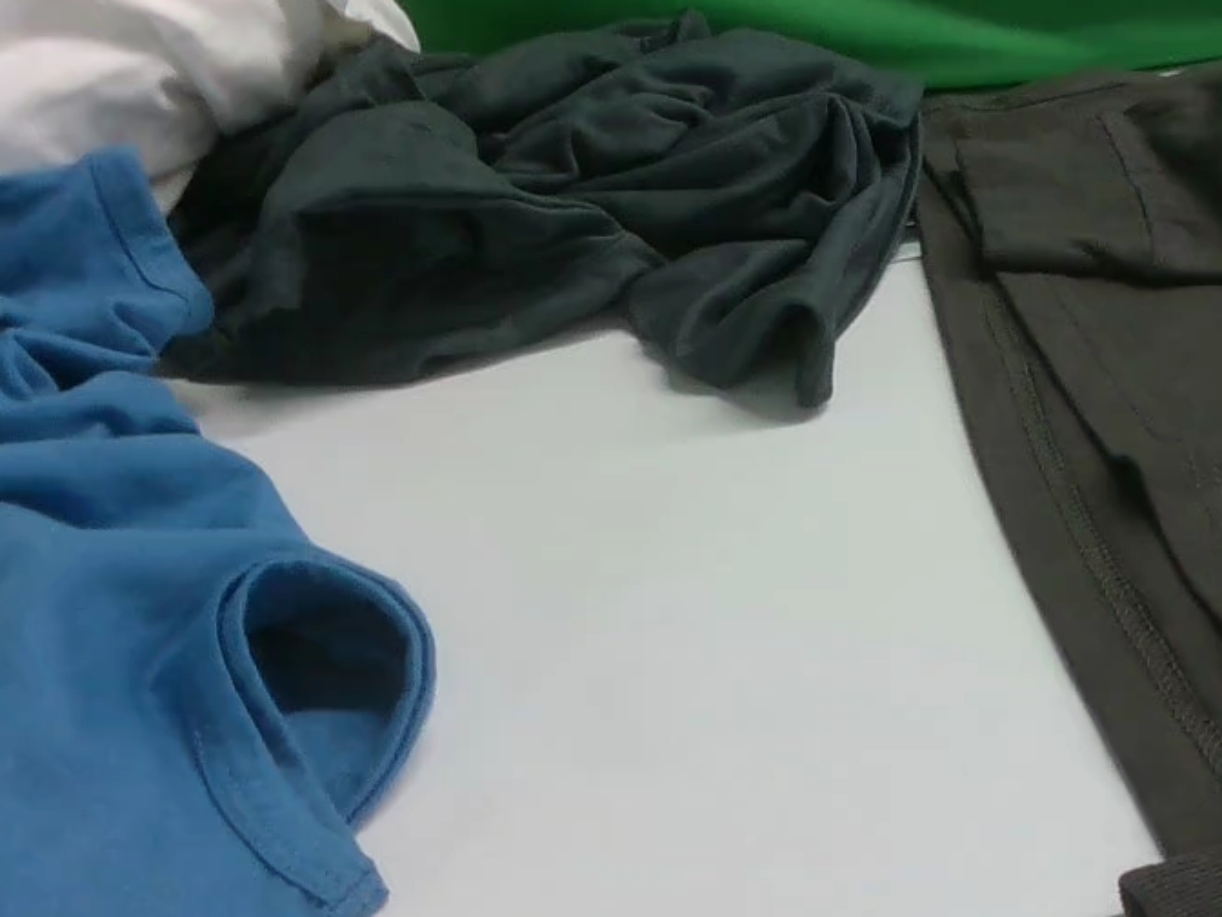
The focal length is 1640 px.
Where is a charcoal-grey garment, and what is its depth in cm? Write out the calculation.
Position in the image: (653, 170)
Opposite edges: (191, 185), (909, 216)
Span in the image = sqrt((909 - 191)^2 + (216 - 185)^2) = 719 px
Physical span: about 23.6 cm
Distance from the camera = focal length * physical span / span in the image = 1640 * 23.6 / 719 = 53.8 cm
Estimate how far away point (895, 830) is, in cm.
33.5
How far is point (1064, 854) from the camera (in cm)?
32.5
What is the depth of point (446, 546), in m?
0.43
